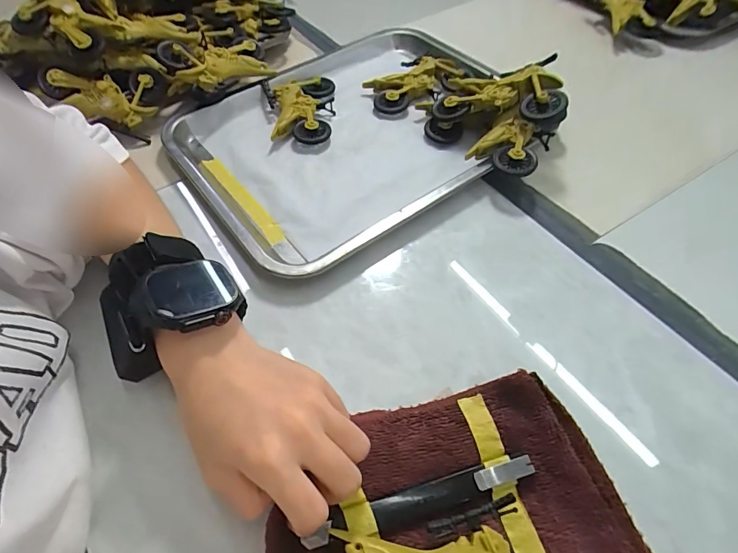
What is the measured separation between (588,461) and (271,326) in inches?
8.66

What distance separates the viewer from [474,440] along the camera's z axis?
0.848 ft

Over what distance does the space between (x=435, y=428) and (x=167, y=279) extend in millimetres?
182

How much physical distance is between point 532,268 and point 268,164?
0.851 ft

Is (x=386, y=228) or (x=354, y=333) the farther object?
(x=386, y=228)

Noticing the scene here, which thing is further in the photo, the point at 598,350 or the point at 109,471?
the point at 598,350

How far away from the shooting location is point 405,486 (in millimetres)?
245

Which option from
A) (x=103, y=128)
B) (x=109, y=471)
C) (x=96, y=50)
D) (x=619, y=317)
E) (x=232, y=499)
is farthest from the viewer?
(x=96, y=50)

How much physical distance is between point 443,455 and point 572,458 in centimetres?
7.5

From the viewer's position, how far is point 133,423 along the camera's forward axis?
0.268 meters

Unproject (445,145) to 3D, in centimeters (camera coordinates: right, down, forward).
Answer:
(7.6, -13.2, 43.3)

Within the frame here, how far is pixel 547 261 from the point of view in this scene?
13.58 inches

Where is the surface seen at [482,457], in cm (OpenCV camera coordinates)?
(6.6, 10.7, 25.5)

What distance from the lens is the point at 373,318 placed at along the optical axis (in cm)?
32.4

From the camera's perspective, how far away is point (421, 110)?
1.501ft

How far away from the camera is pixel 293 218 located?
371 millimetres

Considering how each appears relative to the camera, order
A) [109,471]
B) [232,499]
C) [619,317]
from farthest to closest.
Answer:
[619,317] → [109,471] → [232,499]

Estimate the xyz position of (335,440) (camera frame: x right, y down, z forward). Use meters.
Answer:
(-0.018, 0.086, 0.218)

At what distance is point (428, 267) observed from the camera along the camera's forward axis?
354 millimetres

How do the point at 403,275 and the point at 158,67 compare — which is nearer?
the point at 403,275

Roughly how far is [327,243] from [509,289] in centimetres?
15.0

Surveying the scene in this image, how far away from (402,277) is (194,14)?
41.6 cm

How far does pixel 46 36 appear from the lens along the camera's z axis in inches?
15.49
